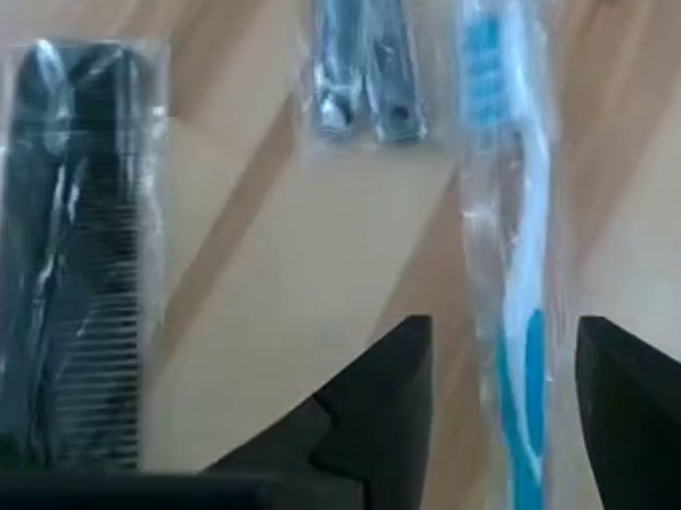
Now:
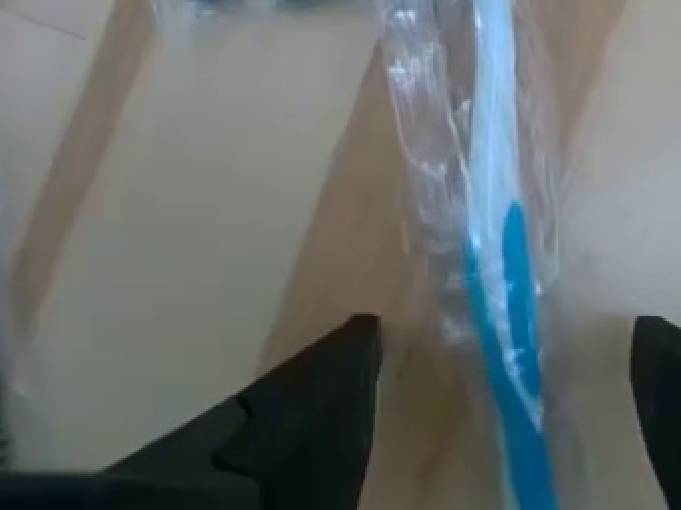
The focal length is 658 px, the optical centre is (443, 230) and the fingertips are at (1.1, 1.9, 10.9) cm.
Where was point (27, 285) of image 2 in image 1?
[168, 334]
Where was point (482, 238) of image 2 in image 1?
[513, 331]
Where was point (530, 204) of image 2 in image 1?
[549, 310]
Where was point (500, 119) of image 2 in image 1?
[536, 252]
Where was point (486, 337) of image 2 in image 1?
[508, 403]
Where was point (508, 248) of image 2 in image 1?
[531, 341]
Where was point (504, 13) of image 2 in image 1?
[546, 179]
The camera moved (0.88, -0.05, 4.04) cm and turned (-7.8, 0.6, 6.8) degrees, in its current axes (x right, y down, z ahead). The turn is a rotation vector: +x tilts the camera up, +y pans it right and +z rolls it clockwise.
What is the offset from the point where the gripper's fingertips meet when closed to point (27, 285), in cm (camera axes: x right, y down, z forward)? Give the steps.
In image 1: (168, 334)
Lens distortion: small
Corrected for the turn = (168, 334) rotated by (7.8, -0.6, -6.8) degrees = (173, 276)
Disparity in x = 173 - 27 = 146 px
Pixels from centre = 173 - 443 = -270 px
Depth = (focal length * move right - pixels from centre * move ahead) / disparity = (658 * 0.88 - (-270) * 4.04) / 146 = (579.04 - (-1090.8)) / 146 = 1669.84 / 146 = 11.4 cm
Right of the camera = (x - centre x) * depth / focal length = (27 - 443) * 11.4 / 658 = -7.2 cm
Down from the camera = (y - centre y) * depth / focal length = (285 - 230) * 11.4 / 658 = 1.0 cm
Offset = (right, down, depth) - fingertips = (-7.2, 1.0, 11.4) - (1.1, 1.9, 10.9) = (-8.3, -0.9, 0.5) cm
If I closed now, would that point be between the fingertips? no
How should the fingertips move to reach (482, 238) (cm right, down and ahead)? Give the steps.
In image 1: (513, 331)
Lens distortion: small
Corrected for the turn = (513, 331) rotated by (7.8, -0.6, -6.8) degrees = (511, 232)
Disparity in x = 511 - 482 = 29 px
Pixels from centre = 511 - 443 = 68 px
Depth = (focal length * move right - pixels from centre * move ahead) / disparity = (658 * 0.88 - 68 * 4.04) / 29 = (579.04 - 274.72) / 29 = 304.32 / 29 = 10.5 cm
Right of the camera = (x - centre x) * depth / focal length = (482 - 443) * 10.5 / 658 = 0.6 cm
Down from the camera = (y - centre y) * depth / focal length = (238 - 230) * 10.5 / 658 = 0.1 cm
Offset = (right, down, depth) - fingertips = (0.6, 0.1, 10.5) - (1.1, 1.9, 10.9) = (-0.5, -1.8, -0.4) cm
If I closed now, would that point be between the fingertips? maybe
